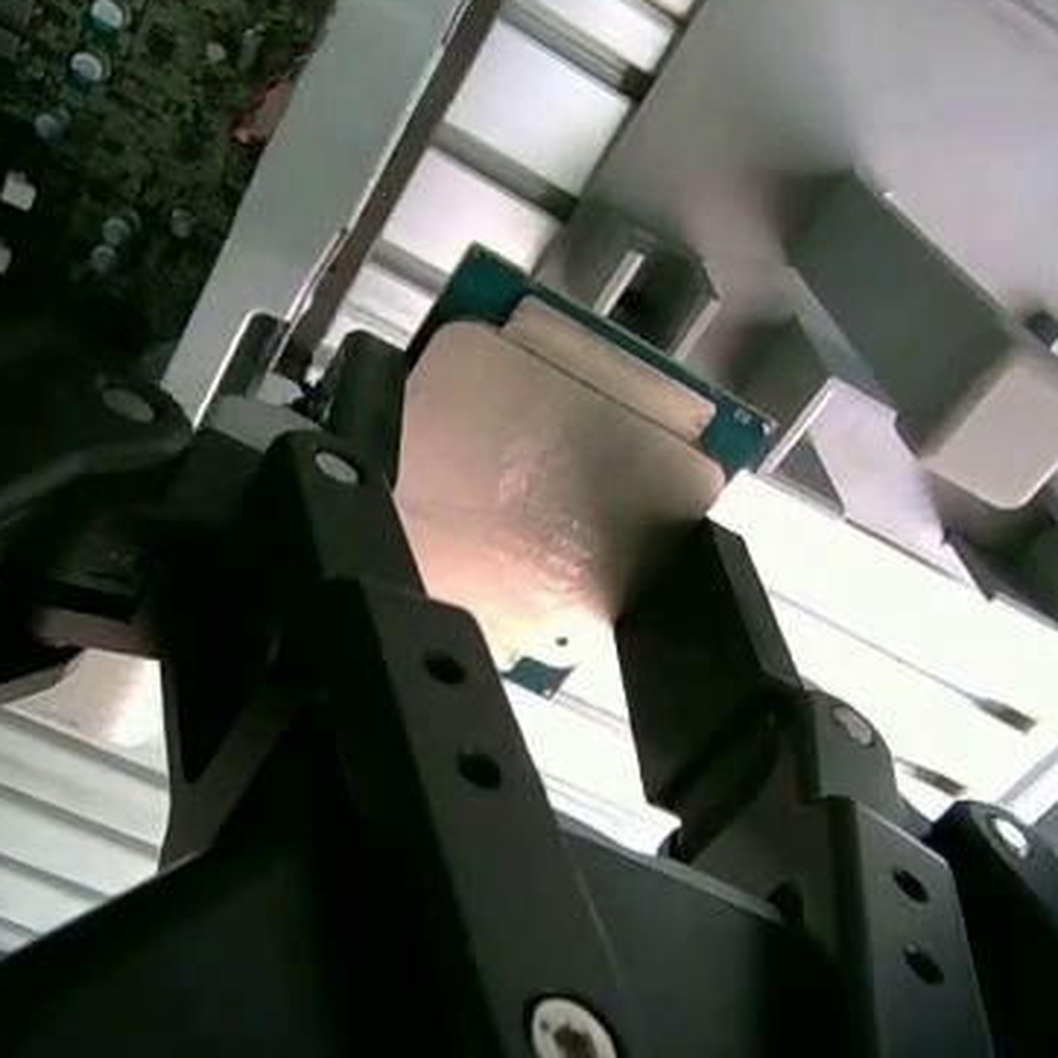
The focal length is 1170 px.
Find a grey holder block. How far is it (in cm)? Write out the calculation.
Location: (995, 413)
Edge pixels: (886, 392), (979, 291)
Size in pixels = sqrt((979 - 886)**2 + (392 - 291)**2) = 137 px
Actual size ~ 2.8 cm
Distance = focal length * actual size / size in pixels = 1170 * 2.8 / 137 = 23.9 cm
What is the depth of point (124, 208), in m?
0.33
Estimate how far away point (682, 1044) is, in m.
0.07
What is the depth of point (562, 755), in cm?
46.3
